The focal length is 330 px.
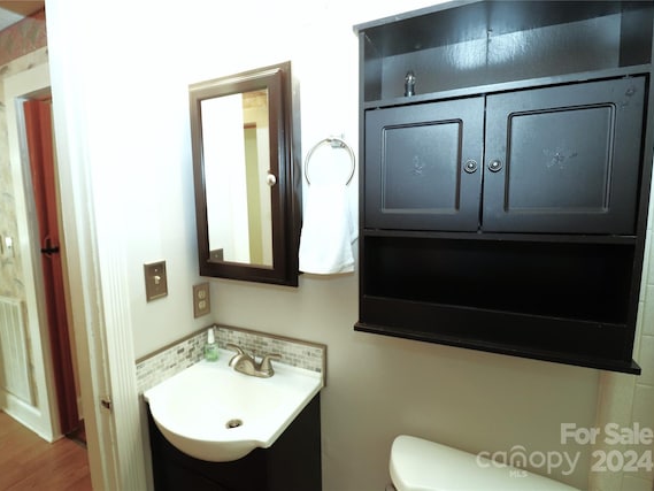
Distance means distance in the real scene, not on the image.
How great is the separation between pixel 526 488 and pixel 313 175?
3.76 ft

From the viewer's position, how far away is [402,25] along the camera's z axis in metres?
0.87

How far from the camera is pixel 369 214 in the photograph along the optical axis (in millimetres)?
949

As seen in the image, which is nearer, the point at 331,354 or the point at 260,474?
the point at 260,474

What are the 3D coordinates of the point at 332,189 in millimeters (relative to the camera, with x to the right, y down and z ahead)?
(16, -179, 1039)

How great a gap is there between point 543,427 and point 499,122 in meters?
0.89

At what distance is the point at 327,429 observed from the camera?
130cm

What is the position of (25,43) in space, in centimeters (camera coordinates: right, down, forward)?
(-160, -107, 165)

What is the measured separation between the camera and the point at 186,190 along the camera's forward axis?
129 cm

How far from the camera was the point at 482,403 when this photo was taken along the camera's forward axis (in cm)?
106

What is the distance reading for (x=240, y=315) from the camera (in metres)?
1.39

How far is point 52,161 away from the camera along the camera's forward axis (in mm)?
1835

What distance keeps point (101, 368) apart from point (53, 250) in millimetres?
1267

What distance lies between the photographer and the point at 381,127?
0.91 metres

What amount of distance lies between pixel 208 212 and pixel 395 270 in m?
0.75

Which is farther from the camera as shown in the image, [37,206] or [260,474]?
[37,206]

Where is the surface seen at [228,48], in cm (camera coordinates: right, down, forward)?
(-38, -76, 124)

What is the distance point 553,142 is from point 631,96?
148 millimetres

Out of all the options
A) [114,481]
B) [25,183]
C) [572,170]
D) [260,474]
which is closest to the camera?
[572,170]

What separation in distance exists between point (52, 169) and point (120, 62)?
127 centimetres

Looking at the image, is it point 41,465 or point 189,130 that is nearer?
point 189,130

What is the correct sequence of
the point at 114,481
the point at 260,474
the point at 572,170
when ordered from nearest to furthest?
1. the point at 572,170
2. the point at 260,474
3. the point at 114,481

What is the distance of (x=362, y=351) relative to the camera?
3.90 feet
